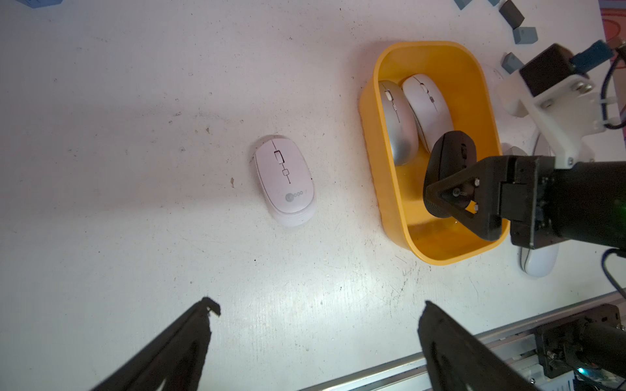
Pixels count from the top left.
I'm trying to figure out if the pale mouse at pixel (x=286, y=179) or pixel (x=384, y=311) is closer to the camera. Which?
pale mouse at pixel (x=286, y=179)
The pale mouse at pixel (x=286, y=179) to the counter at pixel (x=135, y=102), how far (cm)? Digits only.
18.3
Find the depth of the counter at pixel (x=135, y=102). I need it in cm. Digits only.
23.9
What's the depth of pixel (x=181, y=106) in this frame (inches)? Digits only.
9.9
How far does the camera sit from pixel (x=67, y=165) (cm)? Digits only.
22.0
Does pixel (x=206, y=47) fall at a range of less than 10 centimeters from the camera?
no
